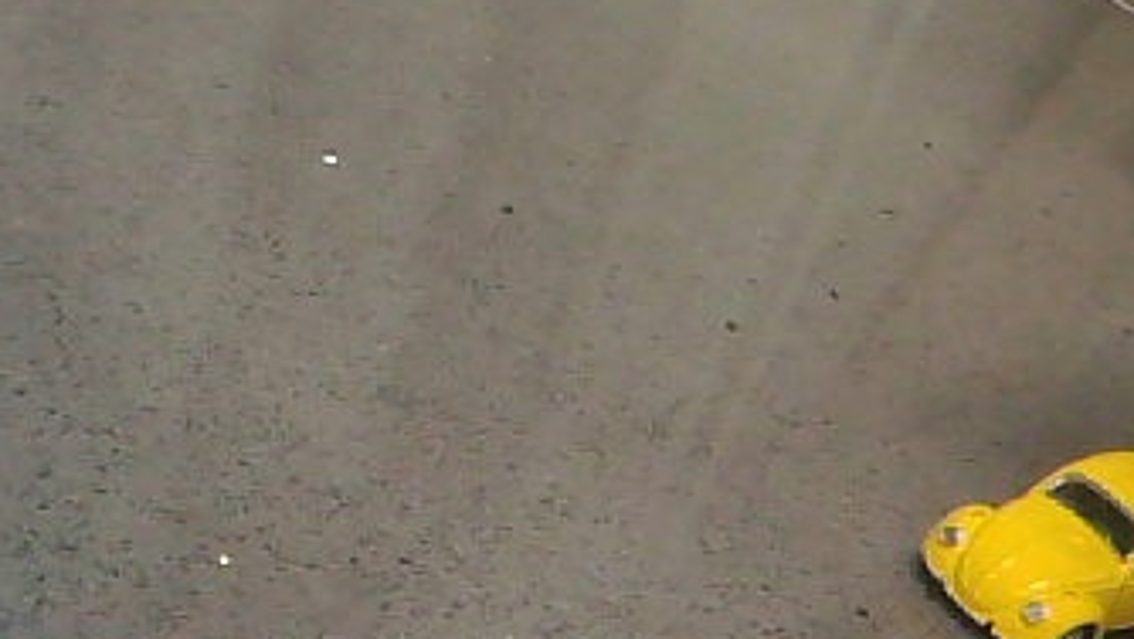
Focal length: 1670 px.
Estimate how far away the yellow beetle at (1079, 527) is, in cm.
44.4
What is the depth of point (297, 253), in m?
0.520
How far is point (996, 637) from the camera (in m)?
0.454
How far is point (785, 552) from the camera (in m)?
0.467
